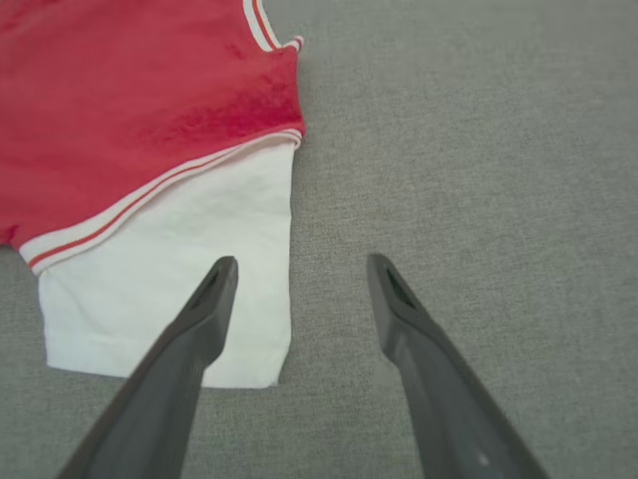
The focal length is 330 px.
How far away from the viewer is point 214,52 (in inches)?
8.90

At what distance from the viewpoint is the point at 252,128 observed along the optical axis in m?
0.191

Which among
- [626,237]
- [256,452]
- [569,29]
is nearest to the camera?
[256,452]

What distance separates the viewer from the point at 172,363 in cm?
6.9

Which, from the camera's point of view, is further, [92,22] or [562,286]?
[92,22]

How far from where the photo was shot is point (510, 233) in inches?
6.78

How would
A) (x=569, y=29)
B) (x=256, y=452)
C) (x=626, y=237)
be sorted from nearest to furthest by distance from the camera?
(x=256, y=452)
(x=626, y=237)
(x=569, y=29)

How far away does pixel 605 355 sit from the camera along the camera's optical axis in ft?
0.508

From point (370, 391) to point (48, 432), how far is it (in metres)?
0.161

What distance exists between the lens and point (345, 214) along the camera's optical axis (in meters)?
0.178

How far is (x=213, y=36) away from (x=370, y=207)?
17.7 centimetres

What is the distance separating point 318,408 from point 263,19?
0.865 ft

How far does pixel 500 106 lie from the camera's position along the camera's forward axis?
7.98 inches

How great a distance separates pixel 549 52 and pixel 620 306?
16.6 centimetres

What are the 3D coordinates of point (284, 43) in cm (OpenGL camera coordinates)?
(-2.5, 14.1, -23.3)

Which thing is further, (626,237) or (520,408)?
(626,237)

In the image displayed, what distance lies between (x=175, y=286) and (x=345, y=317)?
8.7 cm

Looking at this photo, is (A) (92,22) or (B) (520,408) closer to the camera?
(B) (520,408)

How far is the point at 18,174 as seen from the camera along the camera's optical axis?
0.597 ft

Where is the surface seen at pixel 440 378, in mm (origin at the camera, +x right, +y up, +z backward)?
(25, -29, -69)

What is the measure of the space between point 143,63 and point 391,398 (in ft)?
0.872

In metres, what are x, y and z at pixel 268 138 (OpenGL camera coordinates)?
(-0.028, 0.056, -0.178)

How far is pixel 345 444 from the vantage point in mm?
147
